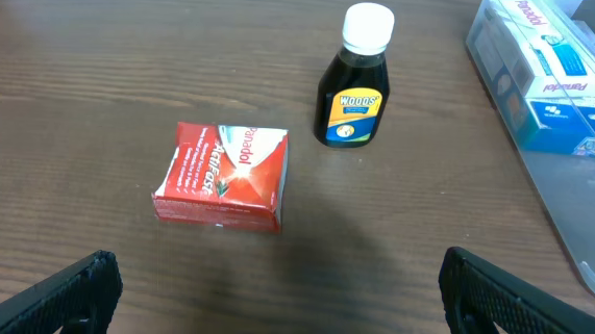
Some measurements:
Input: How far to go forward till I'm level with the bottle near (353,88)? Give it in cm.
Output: 15.8 centimeters
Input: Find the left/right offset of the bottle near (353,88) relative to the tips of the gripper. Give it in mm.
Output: right by 57 millimeters
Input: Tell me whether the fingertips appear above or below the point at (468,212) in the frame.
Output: below
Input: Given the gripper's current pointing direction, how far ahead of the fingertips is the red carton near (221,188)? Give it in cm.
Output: 11.4 centimeters
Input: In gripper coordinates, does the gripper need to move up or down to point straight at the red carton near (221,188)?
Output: down
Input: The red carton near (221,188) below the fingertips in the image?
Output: no
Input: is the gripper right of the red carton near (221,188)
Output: yes
